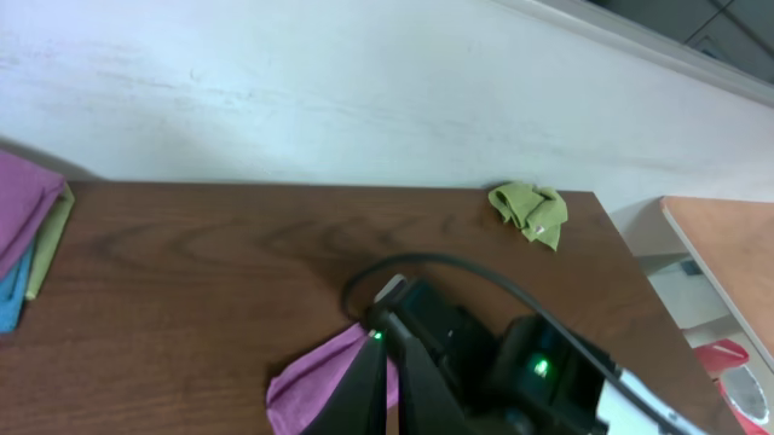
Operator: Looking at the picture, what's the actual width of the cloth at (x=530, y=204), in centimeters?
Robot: 10.2
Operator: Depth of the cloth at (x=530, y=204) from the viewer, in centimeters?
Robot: 81.5
